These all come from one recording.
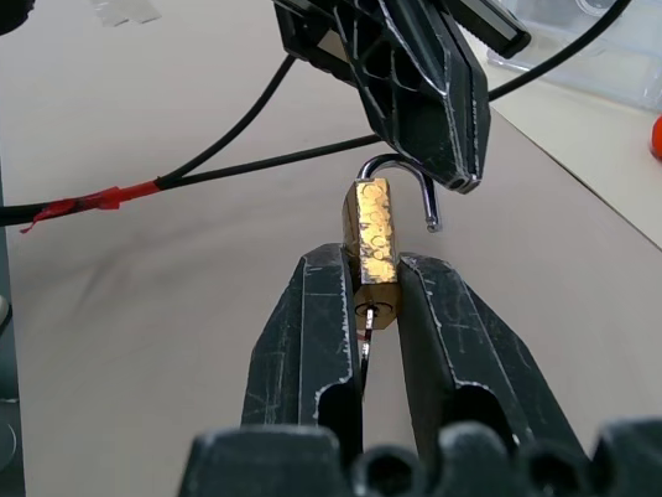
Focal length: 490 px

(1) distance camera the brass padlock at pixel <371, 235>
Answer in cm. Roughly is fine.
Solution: Around 10 centimeters
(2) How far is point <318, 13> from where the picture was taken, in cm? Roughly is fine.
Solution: Around 15 centimeters
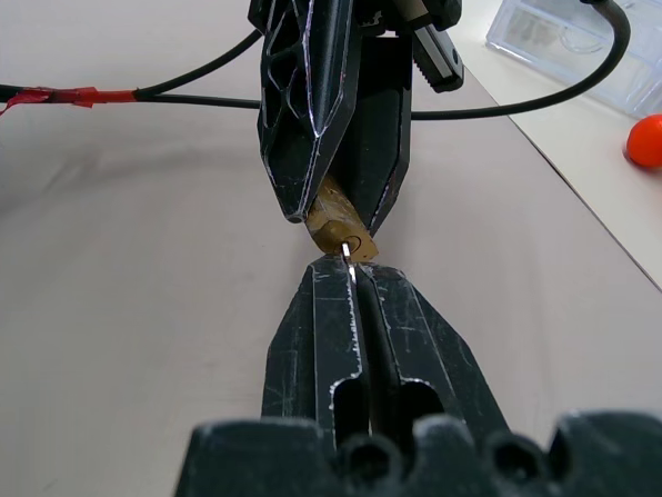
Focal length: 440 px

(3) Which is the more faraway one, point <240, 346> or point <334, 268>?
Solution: Point <240, 346>
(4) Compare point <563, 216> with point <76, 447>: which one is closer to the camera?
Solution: Point <76, 447>
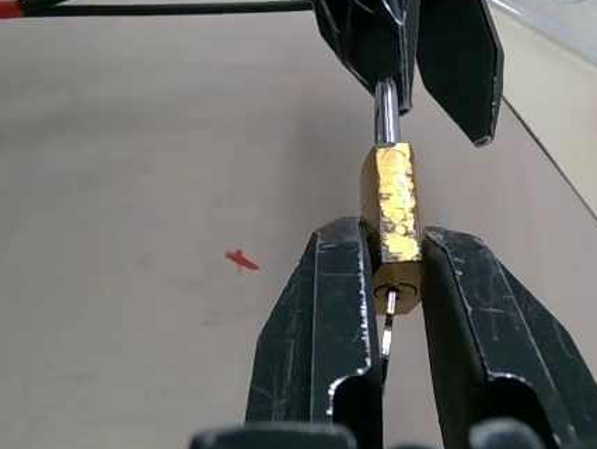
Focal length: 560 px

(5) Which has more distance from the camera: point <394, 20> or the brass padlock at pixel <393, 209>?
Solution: Point <394, 20>
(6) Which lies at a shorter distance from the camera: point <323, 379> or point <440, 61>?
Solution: Point <323, 379>
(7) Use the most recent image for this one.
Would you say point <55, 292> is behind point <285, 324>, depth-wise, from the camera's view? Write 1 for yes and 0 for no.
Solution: 1
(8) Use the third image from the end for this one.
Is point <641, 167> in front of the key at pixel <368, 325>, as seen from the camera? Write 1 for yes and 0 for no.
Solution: 0
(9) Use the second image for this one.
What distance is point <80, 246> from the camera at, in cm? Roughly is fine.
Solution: Around 23 centimeters
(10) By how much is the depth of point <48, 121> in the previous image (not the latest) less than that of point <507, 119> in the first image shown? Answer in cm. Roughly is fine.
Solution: 13 centimeters
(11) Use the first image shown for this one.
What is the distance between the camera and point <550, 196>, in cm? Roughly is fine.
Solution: Around 35 centimeters
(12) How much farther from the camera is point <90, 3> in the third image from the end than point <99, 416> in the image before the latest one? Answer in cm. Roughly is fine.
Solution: 35 centimeters
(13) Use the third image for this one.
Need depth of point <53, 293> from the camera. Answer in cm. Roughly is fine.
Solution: Around 22 centimeters
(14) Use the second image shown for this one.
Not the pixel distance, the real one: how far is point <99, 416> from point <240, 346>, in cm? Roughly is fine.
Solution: Around 7 centimeters
